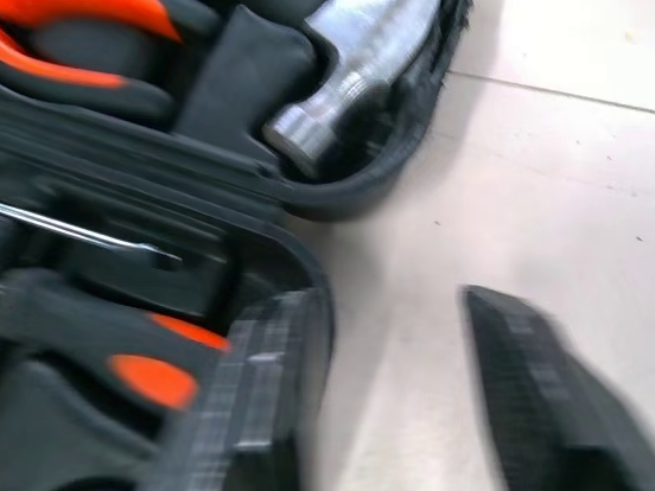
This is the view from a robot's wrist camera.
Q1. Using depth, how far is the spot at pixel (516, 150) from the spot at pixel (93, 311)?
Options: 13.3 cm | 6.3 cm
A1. 13.3 cm

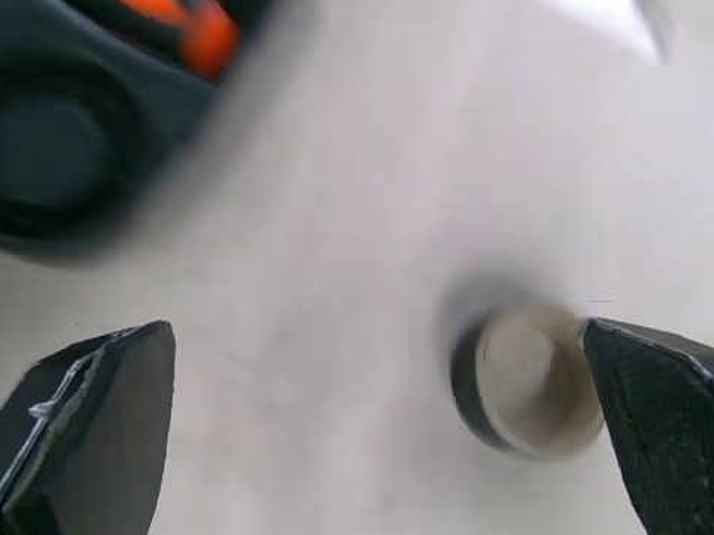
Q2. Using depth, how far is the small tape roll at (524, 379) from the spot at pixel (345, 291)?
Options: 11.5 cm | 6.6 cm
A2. 6.6 cm

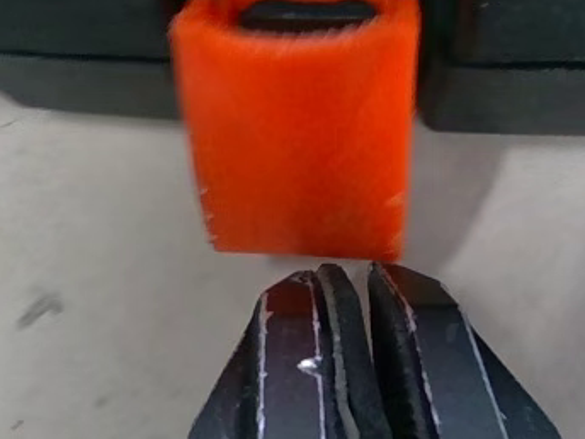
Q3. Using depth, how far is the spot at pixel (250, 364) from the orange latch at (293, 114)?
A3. 2.7 cm

